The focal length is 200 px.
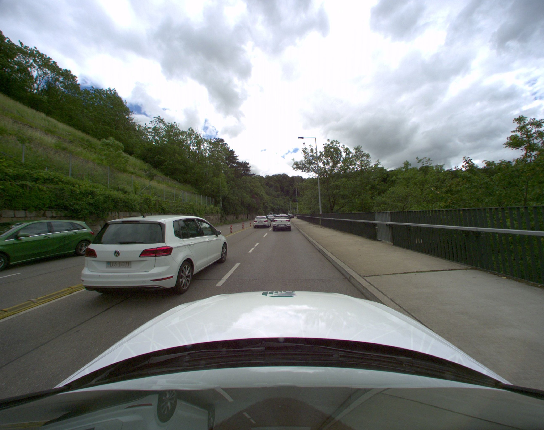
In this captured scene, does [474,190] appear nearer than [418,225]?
No

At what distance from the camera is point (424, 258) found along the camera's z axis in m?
5.57

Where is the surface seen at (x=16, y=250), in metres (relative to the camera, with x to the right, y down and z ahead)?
(-8.36, 1.17, 6.56)

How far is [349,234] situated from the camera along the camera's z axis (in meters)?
12.3

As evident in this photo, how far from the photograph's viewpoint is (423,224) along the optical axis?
6.08 m

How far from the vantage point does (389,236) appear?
8.08m

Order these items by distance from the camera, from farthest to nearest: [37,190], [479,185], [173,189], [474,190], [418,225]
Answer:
[173,189]
[37,190]
[474,190]
[479,185]
[418,225]

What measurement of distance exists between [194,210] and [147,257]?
2542 centimetres

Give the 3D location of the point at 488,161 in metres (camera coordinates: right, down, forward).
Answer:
(6.67, -1.62, 6.37)

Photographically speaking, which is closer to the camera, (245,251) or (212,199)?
(245,251)

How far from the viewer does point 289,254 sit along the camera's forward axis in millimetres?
8045

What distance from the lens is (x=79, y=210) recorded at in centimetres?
1127

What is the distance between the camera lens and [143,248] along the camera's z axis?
10.3 ft

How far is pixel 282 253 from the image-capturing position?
847cm

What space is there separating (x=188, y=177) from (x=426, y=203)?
130 feet

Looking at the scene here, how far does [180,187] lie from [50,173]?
2563 cm

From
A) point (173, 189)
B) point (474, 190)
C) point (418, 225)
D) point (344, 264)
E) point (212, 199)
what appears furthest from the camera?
point (212, 199)

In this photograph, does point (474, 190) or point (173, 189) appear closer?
point (474, 190)

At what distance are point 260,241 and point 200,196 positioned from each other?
33.6 m

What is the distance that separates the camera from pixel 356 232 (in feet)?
38.8

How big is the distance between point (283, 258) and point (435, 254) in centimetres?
455

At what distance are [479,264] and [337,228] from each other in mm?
11337

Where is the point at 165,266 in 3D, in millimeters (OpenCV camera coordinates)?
(-1857, 883, 3428)
